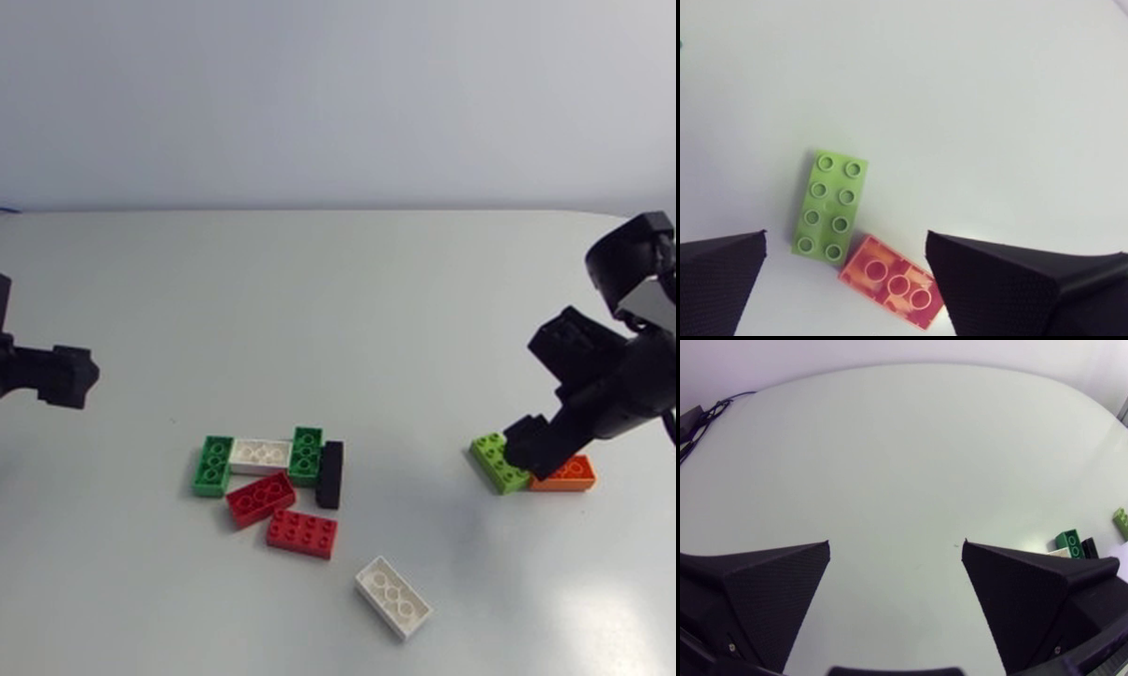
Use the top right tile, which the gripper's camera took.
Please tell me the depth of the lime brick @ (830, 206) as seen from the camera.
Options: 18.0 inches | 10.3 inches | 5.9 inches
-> 5.9 inches
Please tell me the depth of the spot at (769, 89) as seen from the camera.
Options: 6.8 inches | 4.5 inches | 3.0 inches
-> 6.8 inches
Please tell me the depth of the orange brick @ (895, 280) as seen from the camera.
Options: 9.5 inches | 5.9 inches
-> 5.9 inches
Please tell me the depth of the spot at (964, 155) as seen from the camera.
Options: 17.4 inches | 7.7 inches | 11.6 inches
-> 7.7 inches
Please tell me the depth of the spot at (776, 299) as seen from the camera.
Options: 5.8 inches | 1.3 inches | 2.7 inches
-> 5.8 inches
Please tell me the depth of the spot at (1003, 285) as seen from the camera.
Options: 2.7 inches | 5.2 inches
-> 2.7 inches
